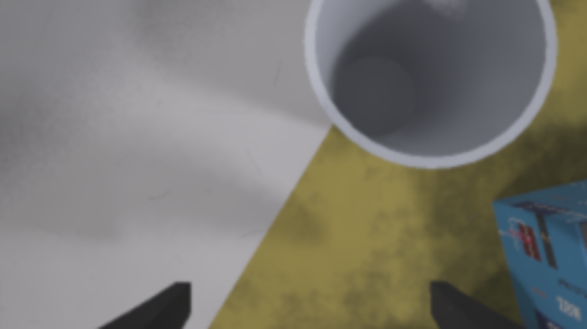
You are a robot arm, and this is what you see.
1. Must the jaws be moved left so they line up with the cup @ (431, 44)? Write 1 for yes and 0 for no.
0
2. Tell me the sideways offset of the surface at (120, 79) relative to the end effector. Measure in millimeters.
106 mm to the left
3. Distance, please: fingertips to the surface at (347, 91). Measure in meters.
0.11 m
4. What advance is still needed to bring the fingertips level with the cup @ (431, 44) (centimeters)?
2 cm
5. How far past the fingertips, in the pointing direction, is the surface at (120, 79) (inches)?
3 in
